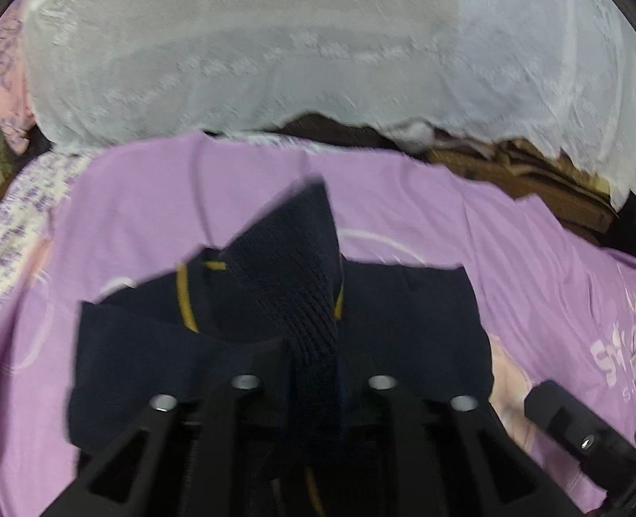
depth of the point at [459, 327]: 208 mm
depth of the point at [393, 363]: 192 mm
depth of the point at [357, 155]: 378 mm
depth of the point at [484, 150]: 458 mm
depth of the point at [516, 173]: 453 mm
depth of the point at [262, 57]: 393 mm
